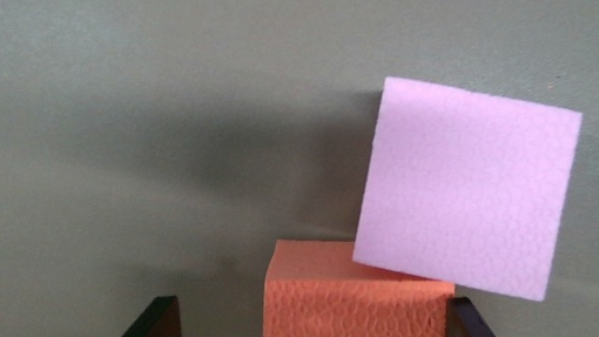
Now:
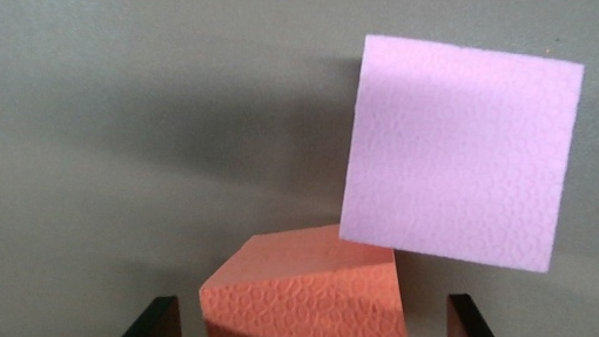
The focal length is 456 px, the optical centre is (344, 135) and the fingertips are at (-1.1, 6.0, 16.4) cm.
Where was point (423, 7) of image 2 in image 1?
[433, 46]
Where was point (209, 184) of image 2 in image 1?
[220, 200]
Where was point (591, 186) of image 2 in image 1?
[592, 213]
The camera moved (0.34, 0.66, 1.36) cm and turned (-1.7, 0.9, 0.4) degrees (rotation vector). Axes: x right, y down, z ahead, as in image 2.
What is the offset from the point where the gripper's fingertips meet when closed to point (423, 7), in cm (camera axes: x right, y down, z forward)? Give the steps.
Same point in image 1: (433, 46)
Lens distortion: small
With the camera's turn undone = (433, 46) rotated by (1.7, -0.9, -0.4) degrees = (425, 32)
Shift in y = 32 − 7 = 25 px
Pixels from centre = 32 − 135 = -103 px
Depth = (focal length × move down − pixels from centre × move ahead) ÷ shift = (456 × 0.66 − (-103) × 1.36) ÷ 25 = (300.96 − (-140.08)) ÷ 25 = 441.04 ÷ 25 = 17.6 cm
Right of the camera = (x − centre x) × depth ÷ focal length = (423 − 344) × 17.6 ÷ 456 = 3.0 cm
Down from the camera = (y − centre y) × depth ÷ focal length = (7 − 135) × 17.6 ÷ 456 = -4.9 cm
From the fingertips = (right, down, depth) − fingertips = (3.0, -4.9, 17.6) − (-1.1, 6.0, 16.4) = (4.1, -10.9, 1.2) cm
Between the fingers? no
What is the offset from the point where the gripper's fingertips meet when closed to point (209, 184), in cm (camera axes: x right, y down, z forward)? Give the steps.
Same point in image 1: (220, 200)
Lens distortion: small
With the camera's turn undone = (220, 200) rotated by (1.7, -0.9, -0.4) degrees = (213, 187)
Shift in x = 213 − 209 = 4 px, too small to triangulate
Depth ≈ 19.4 cm
Right of the camera = (x − centre x) × depth ÷ focal length = (209 − 344) × 19.4 ÷ 456 = -5.7 cm
Down from the camera = (y − centre y) × depth ÷ focal length = (184 − 135) × 19.4 ÷ 456 = 2.1 cm
From the fingertips = (right, down, depth) − fingertips = (-5.7, 2.1, 19.4) − (-1.1, 6.0, 16.4) = (-4.6, -3.9, 3.0) cm
Between the fingers? no
